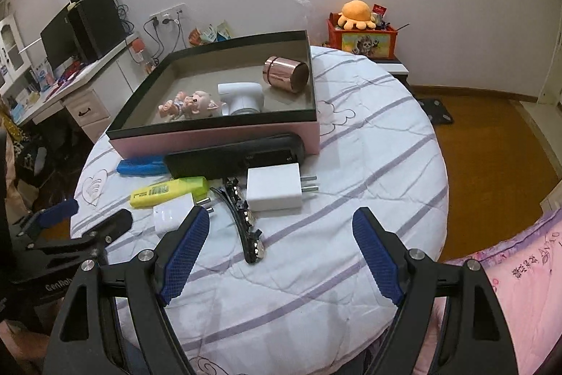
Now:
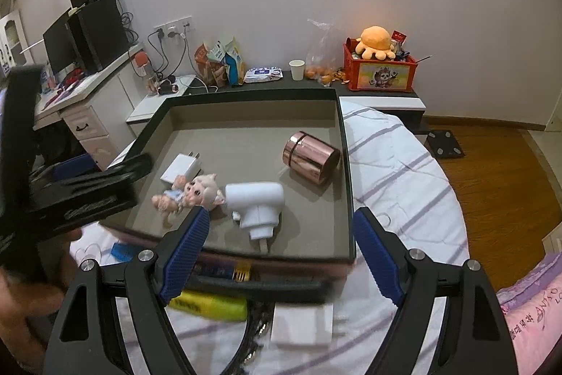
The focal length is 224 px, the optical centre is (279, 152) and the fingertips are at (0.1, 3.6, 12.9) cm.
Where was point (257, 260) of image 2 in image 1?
[239, 126]
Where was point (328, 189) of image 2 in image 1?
[301, 96]
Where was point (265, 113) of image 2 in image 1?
[249, 56]
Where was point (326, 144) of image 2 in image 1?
[295, 61]
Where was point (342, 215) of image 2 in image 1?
[311, 105]
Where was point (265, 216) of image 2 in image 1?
[248, 103]
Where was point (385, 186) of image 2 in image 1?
[350, 92]
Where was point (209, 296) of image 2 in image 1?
[200, 178]
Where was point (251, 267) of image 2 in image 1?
[234, 135]
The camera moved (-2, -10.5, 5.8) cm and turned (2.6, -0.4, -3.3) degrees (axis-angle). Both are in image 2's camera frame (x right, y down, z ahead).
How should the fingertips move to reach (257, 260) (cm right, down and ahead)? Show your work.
Same point in image 1: (239, 126)
Lens distortion: too large to triangulate
Depth: about 16.2 cm
Right of the camera: about -1.7 cm
Down from the camera: about 8.6 cm
Offset = (right, down, depth) - fingertips = (-1.7, 8.6, 16.2) - (0.1, 3.6, 12.9) = (-1.8, 5.0, 3.3) cm
Would the fingertips close on that exact spot? no
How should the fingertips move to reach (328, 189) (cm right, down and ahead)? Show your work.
Same point in image 1: (301, 96)
Lens distortion: small
With the camera's turn undone = (301, 96) rotated by (-2.6, 0.4, 3.3) degrees = (305, 108)
Shift in y = 108 - 189 = -81 px
Pixels from centre = 108 - 152 = -44 px
Depth = (focal length * move down - pixels from centre * move ahead) / shift = (224 * (-10.5) - (-44) * 5.8) / (-81) = (-2352 - (-255.2)) / (-81) = -2096.8 / (-81) = 25.9 cm
Right of the camera: about 5.8 cm
Down from the camera: about 4.4 cm
Offset = (right, down, depth) - fingertips = (5.8, 4.4, 25.9) - (0.1, 3.6, 12.9) = (5.7, 0.8, 13.0) cm
Would the fingertips close on that exact spot? no
